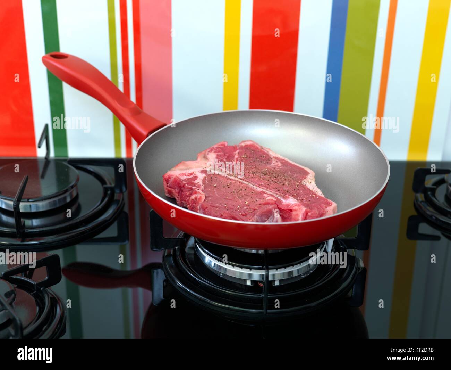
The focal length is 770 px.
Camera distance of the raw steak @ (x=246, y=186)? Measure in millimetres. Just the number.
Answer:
849
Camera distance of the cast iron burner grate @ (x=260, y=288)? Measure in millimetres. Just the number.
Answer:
768
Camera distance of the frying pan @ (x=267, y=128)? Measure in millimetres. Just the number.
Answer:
968
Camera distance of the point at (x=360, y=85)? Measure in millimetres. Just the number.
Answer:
983
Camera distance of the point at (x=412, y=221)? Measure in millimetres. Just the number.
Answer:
907
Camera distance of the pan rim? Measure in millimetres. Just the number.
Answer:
714
